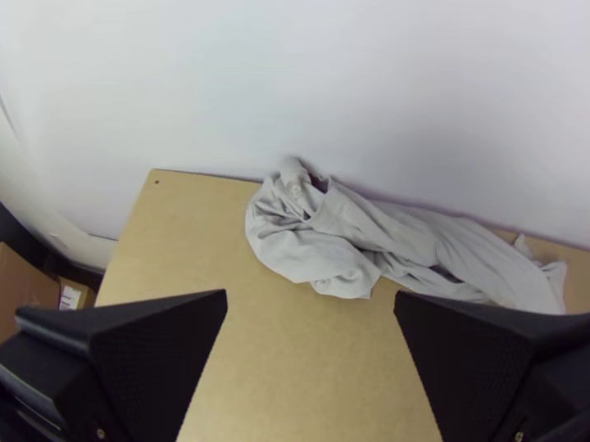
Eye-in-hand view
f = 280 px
Prompt: quick check: the shirt at pixel x=428, y=246 or the point at x=247, y=353 closer to cam?
Response: The point at x=247, y=353

Prompt: how far between the point at x=525, y=367 and the point at x=247, y=353
Response: 0.314 m

Prompt: What's the distance to the point at x=351, y=408 from the camera position?
Response: 0.276 m

Prompt: How far away does the point at x=121, y=219 sit from the point where this was shot?
Response: 0.611 m

Prompt: please estimate depth for the point at x=129, y=45
Response: 0.243 m

Prompt: what depth is the point at x=141, y=146 at
Response: 0.391 m

Prompt: Verify: the point at x=96, y=276 has smaller depth from the camera than the point at x=525, y=367. (yes/no)
Response: No

